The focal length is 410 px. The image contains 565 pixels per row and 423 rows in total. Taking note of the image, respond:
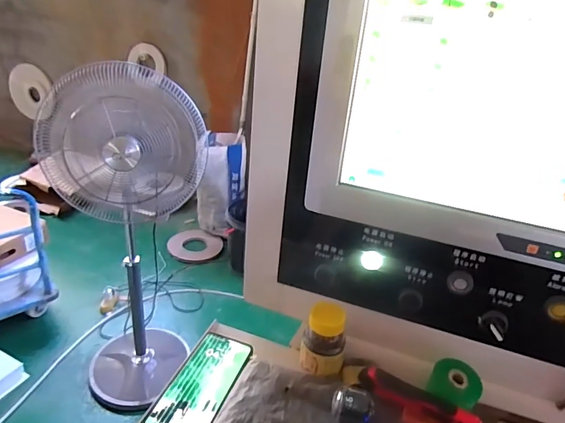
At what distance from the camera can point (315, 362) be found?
21.39 inches

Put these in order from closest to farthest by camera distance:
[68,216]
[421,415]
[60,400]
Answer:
[421,415]
[60,400]
[68,216]

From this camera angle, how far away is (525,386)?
0.559m

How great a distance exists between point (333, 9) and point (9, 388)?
188.7 centimetres

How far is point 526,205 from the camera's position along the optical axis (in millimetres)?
450

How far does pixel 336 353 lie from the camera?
548 mm

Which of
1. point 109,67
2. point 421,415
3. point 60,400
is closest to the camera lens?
point 421,415

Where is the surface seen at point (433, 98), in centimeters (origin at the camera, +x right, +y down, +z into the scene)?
(16.3, -12.2, 44.9)

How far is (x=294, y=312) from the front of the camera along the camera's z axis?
61.7 cm

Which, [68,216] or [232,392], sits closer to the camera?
[232,392]

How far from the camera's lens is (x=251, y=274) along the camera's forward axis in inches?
24.03

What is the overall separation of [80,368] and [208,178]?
4.131ft

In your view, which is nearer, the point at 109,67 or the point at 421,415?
the point at 421,415

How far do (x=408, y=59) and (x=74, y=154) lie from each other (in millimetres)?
1054

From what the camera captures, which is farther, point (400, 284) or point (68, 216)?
point (68, 216)

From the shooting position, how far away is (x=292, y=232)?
1076mm

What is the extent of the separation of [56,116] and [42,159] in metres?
0.132

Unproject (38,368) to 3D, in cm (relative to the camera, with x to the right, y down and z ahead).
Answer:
(-103.2, 66.3, 174.7)

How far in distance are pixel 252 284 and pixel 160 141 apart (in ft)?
2.843

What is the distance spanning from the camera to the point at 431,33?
16.46 inches

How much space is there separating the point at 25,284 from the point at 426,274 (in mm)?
1844

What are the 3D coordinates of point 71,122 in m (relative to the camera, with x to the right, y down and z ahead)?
(-0.589, -0.248, 1.156)

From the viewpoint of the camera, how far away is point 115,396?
5.418ft
